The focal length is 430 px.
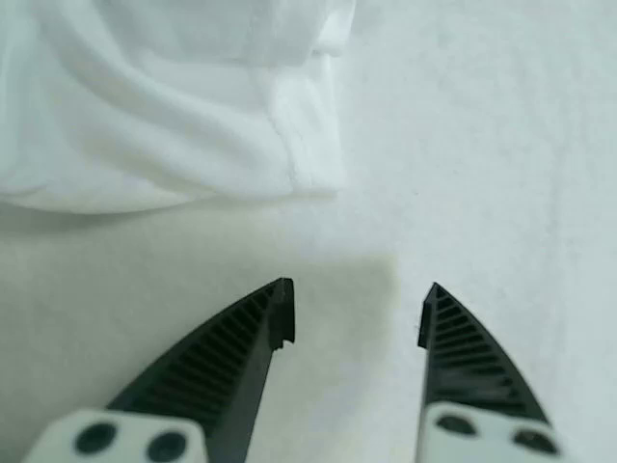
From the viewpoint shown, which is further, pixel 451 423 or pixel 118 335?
pixel 118 335

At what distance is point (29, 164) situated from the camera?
131 mm

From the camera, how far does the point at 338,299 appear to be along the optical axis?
0.440ft

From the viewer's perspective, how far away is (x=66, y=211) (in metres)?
0.132

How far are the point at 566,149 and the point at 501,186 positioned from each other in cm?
2.6

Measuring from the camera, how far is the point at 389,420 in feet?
0.430

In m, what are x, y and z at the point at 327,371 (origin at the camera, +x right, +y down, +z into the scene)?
(0.003, 0.042, 0.131)

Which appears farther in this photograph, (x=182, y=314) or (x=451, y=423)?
(x=182, y=314)

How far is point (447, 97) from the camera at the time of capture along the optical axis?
0.472 feet

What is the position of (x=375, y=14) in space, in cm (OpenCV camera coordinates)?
(1.9, -7.2, 14.5)

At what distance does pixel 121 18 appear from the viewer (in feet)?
0.452

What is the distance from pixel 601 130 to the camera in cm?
14.6

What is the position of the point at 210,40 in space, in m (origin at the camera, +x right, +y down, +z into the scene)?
(-0.034, -0.061, 0.140)

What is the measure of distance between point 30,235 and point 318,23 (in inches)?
4.38

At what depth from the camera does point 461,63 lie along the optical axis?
145 mm

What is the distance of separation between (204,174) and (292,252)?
0.120ft

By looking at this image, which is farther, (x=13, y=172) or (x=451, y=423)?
(x=13, y=172)

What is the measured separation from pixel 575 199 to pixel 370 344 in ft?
0.270

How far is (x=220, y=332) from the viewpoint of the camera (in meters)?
0.104

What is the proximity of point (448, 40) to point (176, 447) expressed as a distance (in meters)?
0.141

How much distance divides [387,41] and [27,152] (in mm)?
118
